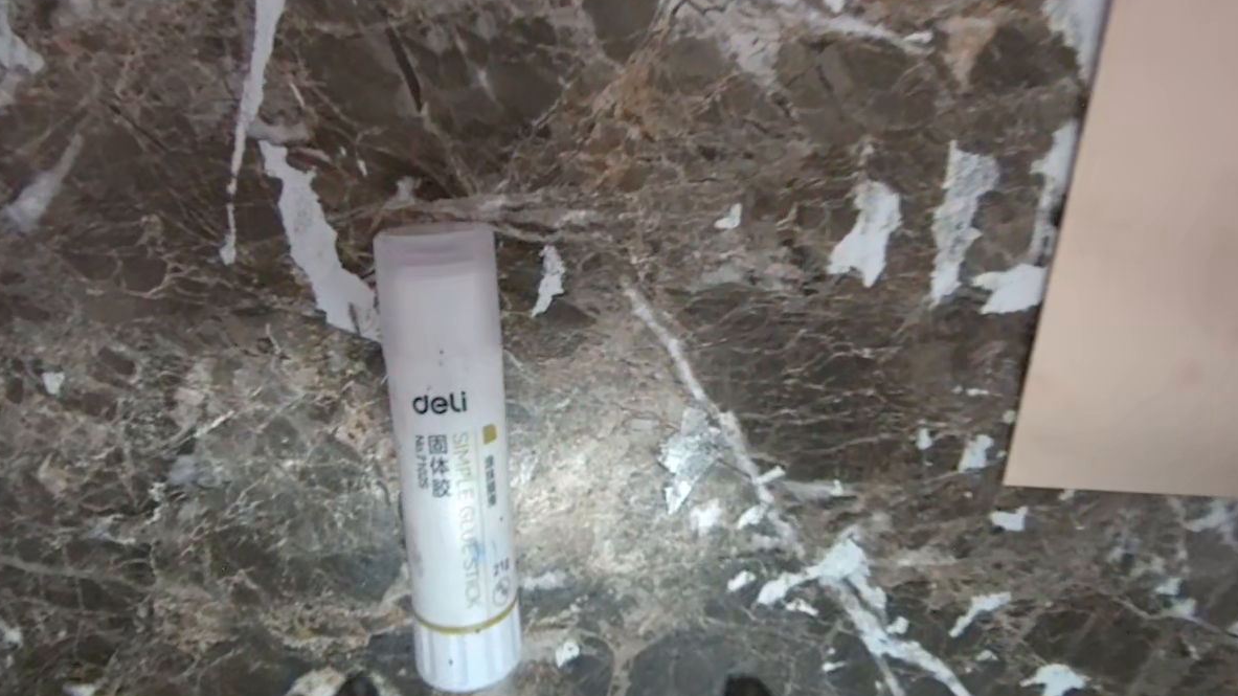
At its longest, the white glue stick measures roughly 9.7 cm.
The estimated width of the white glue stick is 2.3 cm.
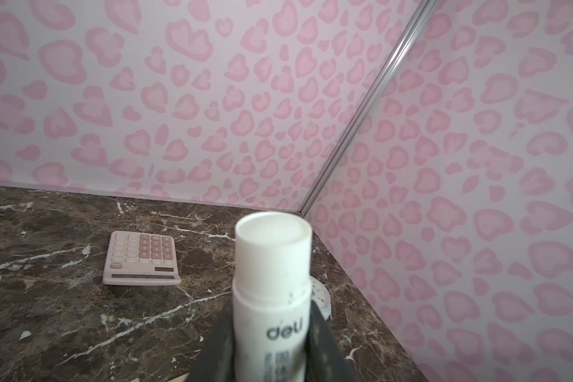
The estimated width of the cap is 2.2 cm.
